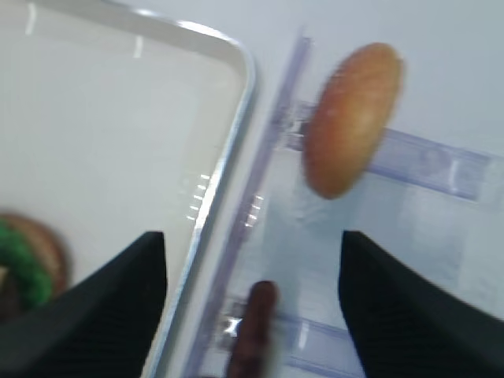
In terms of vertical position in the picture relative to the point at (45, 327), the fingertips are further up.
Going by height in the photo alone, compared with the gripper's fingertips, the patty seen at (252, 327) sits lower.
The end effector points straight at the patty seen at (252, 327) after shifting 0.0 centimeters left and 11.4 centimeters down.
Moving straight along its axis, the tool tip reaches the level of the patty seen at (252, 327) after 9.1 centimeters.
